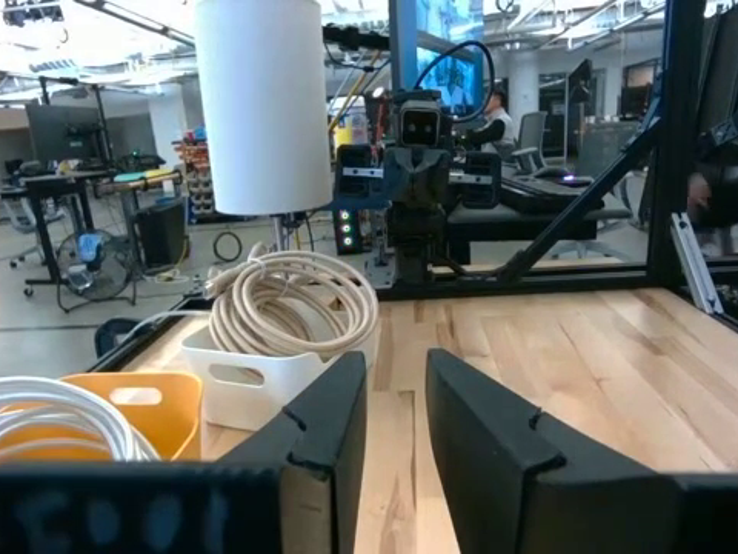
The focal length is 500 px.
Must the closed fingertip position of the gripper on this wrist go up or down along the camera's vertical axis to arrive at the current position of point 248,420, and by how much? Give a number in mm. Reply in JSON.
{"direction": "down", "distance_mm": 108}

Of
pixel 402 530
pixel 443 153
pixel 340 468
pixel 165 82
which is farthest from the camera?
pixel 165 82

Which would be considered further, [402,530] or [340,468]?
[402,530]

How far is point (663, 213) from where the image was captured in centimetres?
69.1

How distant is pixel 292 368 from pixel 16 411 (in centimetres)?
21.1

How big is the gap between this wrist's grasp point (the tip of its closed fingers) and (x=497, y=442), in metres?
0.045

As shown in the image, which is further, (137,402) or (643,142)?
(643,142)

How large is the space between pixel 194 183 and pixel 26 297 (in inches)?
63.54

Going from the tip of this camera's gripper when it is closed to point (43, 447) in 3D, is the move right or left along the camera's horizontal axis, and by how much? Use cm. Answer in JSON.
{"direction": "left", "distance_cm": 25.4}

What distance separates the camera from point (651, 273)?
2.284 feet

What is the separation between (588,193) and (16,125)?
581.6 centimetres

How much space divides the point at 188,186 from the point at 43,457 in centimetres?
428.9

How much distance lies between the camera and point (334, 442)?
6.5cm

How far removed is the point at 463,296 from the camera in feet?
2.270

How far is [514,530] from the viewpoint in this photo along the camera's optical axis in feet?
0.205

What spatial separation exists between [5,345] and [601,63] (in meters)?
4.806

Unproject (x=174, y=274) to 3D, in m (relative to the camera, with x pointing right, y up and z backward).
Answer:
(-1.412, 0.017, -3.541)

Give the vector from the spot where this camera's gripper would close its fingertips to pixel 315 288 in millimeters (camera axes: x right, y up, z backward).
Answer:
(-62, 8, -416)

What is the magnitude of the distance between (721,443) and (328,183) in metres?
0.463

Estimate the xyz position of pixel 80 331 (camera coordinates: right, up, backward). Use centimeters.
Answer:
(-162.0, -30.6, -270.5)

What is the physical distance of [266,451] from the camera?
0.062 m

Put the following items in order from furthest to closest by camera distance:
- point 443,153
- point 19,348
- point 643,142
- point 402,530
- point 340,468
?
point 19,348
point 643,142
point 443,153
point 402,530
point 340,468

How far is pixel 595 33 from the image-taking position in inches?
166.52

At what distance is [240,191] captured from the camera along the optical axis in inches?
23.28

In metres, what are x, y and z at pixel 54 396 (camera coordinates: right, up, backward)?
(-0.234, -0.088, -0.356)

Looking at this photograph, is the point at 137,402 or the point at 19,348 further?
the point at 19,348

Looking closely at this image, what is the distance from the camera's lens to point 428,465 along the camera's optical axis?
356 mm
